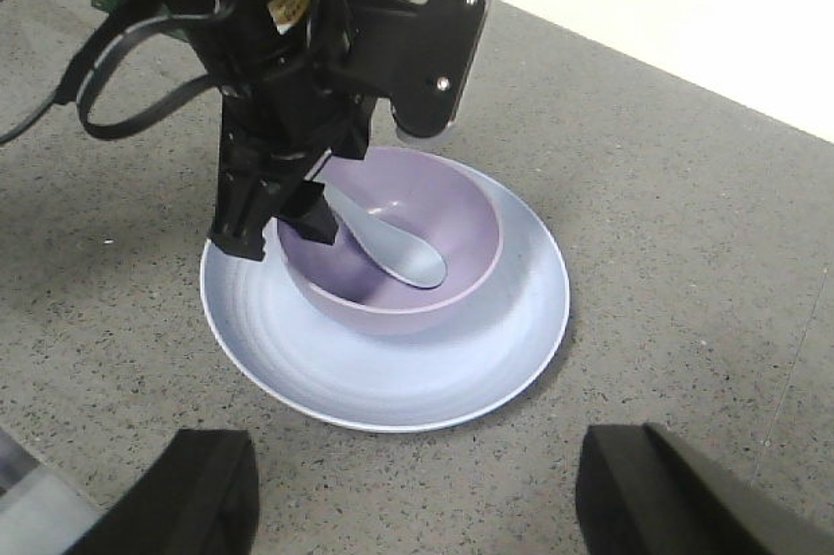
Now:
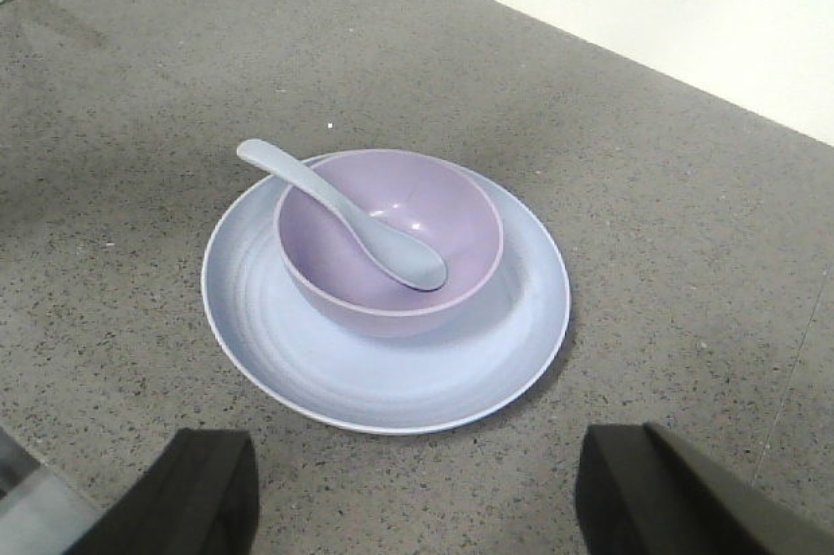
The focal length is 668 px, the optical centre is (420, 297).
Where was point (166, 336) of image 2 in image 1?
[164, 334]
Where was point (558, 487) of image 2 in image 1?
[557, 485]
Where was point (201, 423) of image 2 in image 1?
[199, 421]
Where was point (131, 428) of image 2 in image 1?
[129, 425]
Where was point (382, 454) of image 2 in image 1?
[381, 452]
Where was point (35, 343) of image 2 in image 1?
[33, 341]
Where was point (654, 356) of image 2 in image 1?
[654, 354]
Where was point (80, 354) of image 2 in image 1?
[78, 352]
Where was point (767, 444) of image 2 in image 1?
[766, 441]
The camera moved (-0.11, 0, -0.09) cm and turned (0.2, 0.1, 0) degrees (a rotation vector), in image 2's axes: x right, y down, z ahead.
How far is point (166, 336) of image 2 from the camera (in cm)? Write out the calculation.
Same point in image 1: (164, 334)
Lens distortion: small
Corrected for the turn = (164, 334) rotated by (-0.2, -0.1, 0) degrees = (163, 336)
Disparity in x = 163 - 166 = -3 px, too small to triangulate
Depth by eye: about 39.7 cm
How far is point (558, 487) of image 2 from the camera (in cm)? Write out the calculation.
Same point in image 1: (557, 485)
Lens distortion: small
Corrected for the turn = (557, 485) rotated by (-0.2, -0.1, 0) degrees = (556, 487)
Disparity in x = 556 - 558 = -2 px, too small to triangulate
Depth by eye: about 36.2 cm
